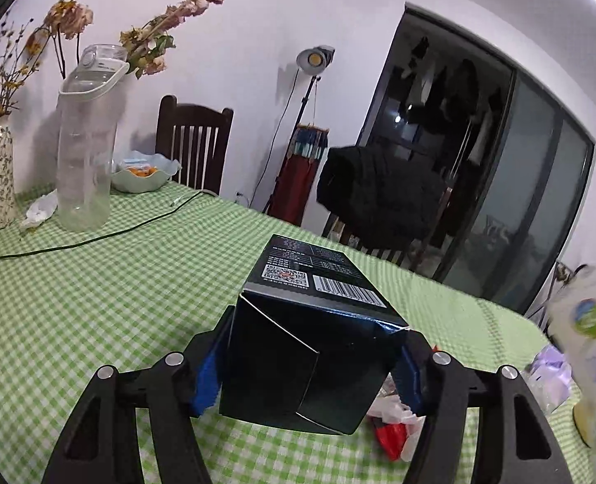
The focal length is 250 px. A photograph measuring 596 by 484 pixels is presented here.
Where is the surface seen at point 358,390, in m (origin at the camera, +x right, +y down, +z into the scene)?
(0.024, 0.060, 0.088)

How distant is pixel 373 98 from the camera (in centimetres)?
157.5

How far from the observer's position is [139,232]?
372 millimetres

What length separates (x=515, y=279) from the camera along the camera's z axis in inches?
70.05

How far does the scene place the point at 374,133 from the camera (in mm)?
3137

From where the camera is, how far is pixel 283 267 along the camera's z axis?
127 millimetres

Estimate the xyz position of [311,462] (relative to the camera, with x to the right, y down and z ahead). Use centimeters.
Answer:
(1.0, 18.4, 15.2)

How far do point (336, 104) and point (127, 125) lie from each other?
1370mm

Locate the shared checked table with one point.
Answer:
(103, 298)

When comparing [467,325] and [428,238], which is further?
[428,238]

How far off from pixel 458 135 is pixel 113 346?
3.539m

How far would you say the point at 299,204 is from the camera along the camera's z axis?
1663 millimetres

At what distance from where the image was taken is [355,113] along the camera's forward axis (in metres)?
1.587

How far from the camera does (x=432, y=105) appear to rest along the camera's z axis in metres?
2.338

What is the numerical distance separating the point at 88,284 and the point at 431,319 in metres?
0.542

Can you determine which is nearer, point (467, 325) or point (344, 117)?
point (467, 325)

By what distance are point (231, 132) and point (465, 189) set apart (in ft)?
8.743

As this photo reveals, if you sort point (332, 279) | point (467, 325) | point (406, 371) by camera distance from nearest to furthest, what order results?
point (406, 371), point (332, 279), point (467, 325)
